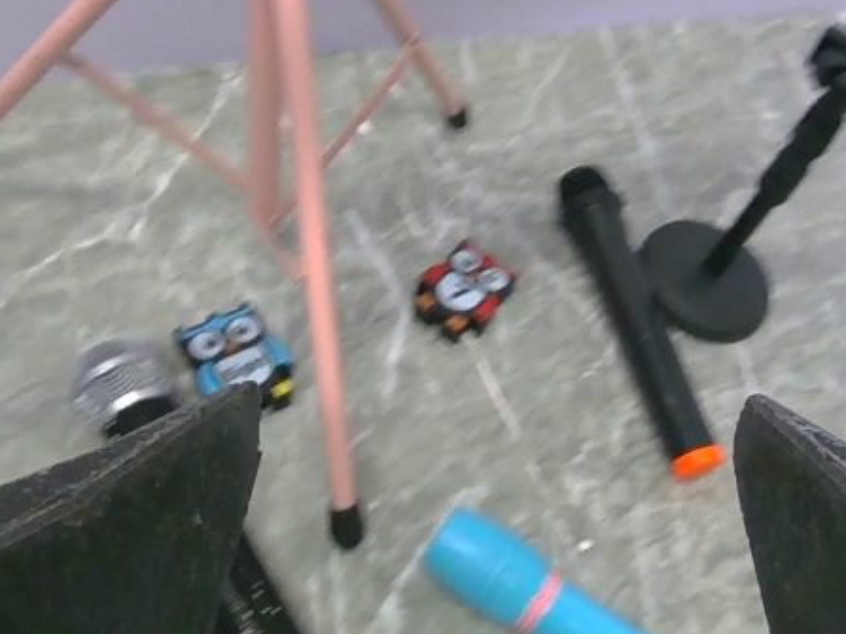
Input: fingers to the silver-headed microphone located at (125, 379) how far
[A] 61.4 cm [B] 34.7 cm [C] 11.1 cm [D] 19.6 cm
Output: B
